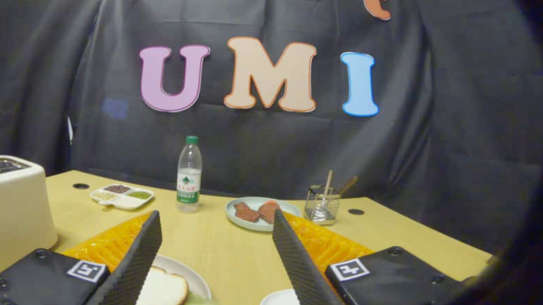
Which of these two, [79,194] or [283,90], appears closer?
[79,194]

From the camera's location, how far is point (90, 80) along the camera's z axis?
75.4 centimetres

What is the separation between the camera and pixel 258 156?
3.063 ft

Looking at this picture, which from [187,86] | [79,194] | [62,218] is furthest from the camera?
[187,86]

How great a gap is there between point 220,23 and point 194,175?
783 mm

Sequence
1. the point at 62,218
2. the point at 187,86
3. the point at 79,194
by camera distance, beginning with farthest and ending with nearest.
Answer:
the point at 187,86 > the point at 79,194 > the point at 62,218

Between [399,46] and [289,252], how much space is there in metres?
1.294

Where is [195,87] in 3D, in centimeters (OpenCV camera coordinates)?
(-31.4, -31.0, 87.6)

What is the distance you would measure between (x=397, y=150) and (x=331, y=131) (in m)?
0.370

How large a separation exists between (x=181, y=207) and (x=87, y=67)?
2.904 feet

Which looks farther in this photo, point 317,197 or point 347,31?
point 347,31

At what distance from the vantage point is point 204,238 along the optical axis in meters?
0.461

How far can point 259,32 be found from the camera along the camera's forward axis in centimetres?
87.1

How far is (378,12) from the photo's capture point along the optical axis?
36.94 inches

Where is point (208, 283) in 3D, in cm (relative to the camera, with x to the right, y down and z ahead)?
(-8.8, 25.7, 31.1)

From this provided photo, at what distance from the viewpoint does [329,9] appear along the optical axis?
0.904 metres

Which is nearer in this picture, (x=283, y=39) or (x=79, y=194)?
(x=79, y=194)

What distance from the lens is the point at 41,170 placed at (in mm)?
213

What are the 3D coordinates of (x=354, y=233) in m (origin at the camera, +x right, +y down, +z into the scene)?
(0.235, 0.258, 0.562)

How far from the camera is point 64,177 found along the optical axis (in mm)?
564

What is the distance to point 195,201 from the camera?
59.1 cm

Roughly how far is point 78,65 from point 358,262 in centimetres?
122.7

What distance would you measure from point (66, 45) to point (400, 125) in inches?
63.54
